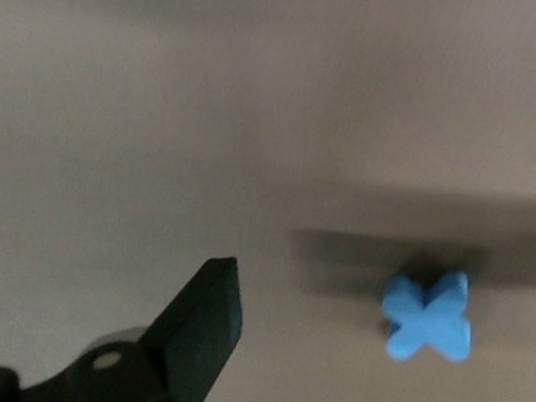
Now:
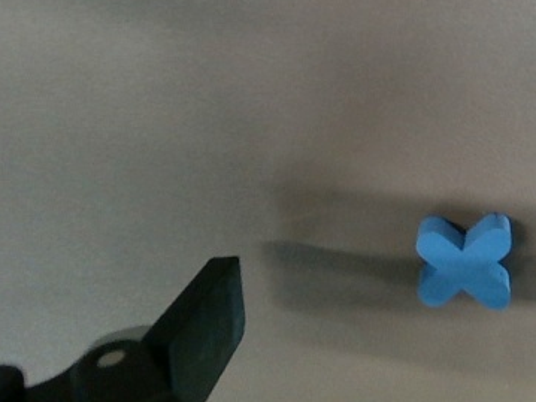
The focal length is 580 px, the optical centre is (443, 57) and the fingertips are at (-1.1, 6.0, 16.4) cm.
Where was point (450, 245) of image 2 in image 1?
[413, 303]
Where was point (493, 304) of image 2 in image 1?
[455, 353]
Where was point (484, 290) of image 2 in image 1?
[446, 341]
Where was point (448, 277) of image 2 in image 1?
[413, 330]
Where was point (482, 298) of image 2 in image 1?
[445, 348]
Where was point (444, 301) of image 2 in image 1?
[410, 351]
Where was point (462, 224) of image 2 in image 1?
[425, 280]
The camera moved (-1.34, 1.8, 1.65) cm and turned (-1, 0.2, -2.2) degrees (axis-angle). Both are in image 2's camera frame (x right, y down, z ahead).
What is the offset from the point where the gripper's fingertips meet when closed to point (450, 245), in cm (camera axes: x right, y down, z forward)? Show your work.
In image 1: (413, 303)
Lens distortion: small
Without the rotation = (413, 303) rotated by (1, -0.2, 2.2) degrees = (402, 290)
Parallax in x = 402 - 450 = -48 px
Pixels from centre = 402 - 443 = -41 px
Depth = (focal length * move right - pixels from centre * move ahead) / parallax = (580 * (-1.34) - (-41) * 1.65) / (-48) = (-777.2 - (-67.65)) / (-48) = -709.55 / (-48) = 14.8 cm
Right of the camera = (x - centre x) * depth / focal length = (450 - 443) * 14.8 / 580 = 0.2 cm
Down from the camera = (y - centre y) * depth / focal length = (245 - 57) * 14.8 / 580 = 4.8 cm
Offset = (right, down, depth) - fingertips = (0.2, 4.8, 14.8) - (-1.1, 6.0, 16.4) = (1.3, -1.2, -1.6) cm
Between the fingers? maybe
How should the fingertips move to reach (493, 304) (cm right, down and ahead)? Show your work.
In image 1: (455, 353)
Lens distortion: small
Without the rotation = (455, 353) rotated by (1, -0.2, 2.2) degrees = (442, 341)
Parallax in x = 442 - 493 = -51 px
Pixels from centre = 442 - 443 = -1 px
Depth = (focal length * move right - pixels from centre * move ahead) / parallax = (580 * (-1.34) - (-1) * 1.65) / (-51) = (-777.2 - (-1.65)) / (-51) = -775.55 / (-51) = 15.2 cm
Right of the camera = (x - centre x) * depth / focal length = (493 - 443) * 15.2 / 580 = 1.3 cm
Down from the camera = (y - centre y) * depth / focal length = (304 - 57) * 15.2 / 580 = 6.5 cm
Offset = (right, down, depth) - fingertips = (1.3, 6.5, 15.2) - (-1.1, 6.0, 16.4) = (2.4, 0.5, -1.2) cm
Between the fingers? maybe
